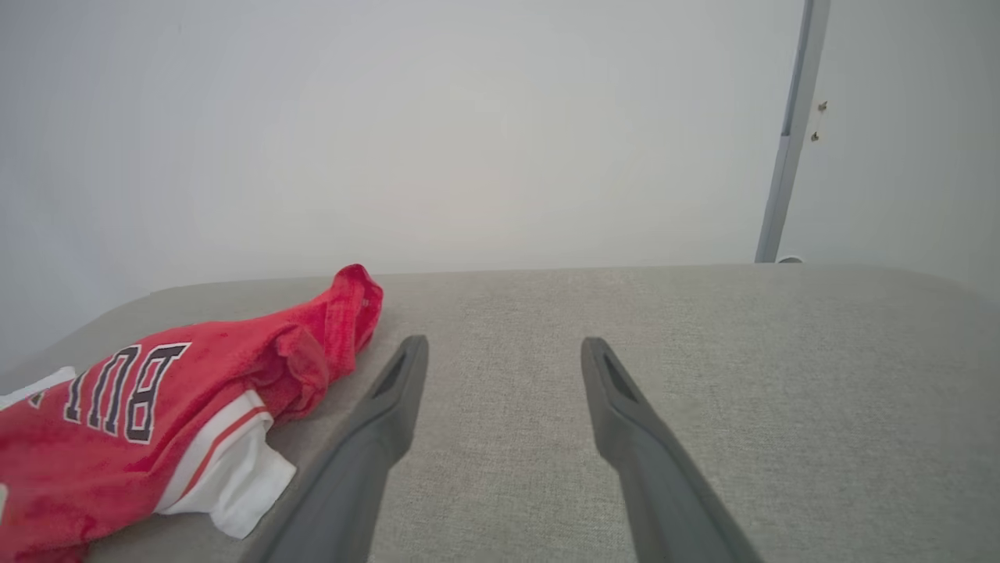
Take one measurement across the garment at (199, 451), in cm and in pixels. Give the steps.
True span ≈ 12.9 cm
Edges: (158, 333), (229, 535)
Span in the image = sqrt((229 - 158)^2 + (535 - 333)^2) = 214 px
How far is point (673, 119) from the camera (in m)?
0.490
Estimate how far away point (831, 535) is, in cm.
17.0
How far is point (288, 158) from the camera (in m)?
0.595
